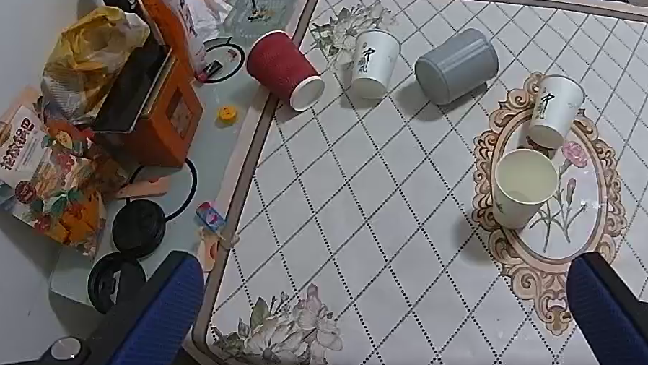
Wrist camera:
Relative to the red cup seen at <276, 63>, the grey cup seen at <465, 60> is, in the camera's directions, 27.5 centimeters right, 0.1 centimeters up and 1.5 centimeters back.
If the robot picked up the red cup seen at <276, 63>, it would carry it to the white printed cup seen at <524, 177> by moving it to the right in the frame.
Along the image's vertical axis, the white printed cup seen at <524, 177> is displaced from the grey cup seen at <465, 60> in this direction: down.
